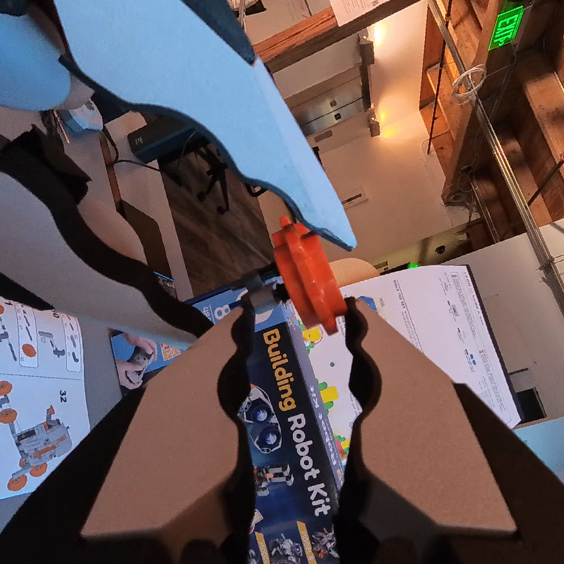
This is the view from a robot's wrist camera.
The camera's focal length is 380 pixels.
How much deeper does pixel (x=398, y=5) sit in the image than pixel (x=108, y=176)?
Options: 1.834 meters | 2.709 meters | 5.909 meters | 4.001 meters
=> 2.709 meters
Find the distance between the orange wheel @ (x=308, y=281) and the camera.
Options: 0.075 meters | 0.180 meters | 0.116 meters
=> 0.116 meters
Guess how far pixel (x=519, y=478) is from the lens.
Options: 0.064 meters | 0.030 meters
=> 0.064 meters
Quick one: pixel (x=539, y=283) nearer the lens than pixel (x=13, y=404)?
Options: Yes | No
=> No
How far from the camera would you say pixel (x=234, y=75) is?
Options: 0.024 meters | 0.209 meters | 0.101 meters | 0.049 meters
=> 0.101 meters
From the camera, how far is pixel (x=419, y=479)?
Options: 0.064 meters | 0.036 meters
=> 0.064 meters
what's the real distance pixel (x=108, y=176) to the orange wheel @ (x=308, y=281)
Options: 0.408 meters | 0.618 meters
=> 0.618 meters
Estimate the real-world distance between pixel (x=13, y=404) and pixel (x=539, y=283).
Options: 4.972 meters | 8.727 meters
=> 4.972 meters
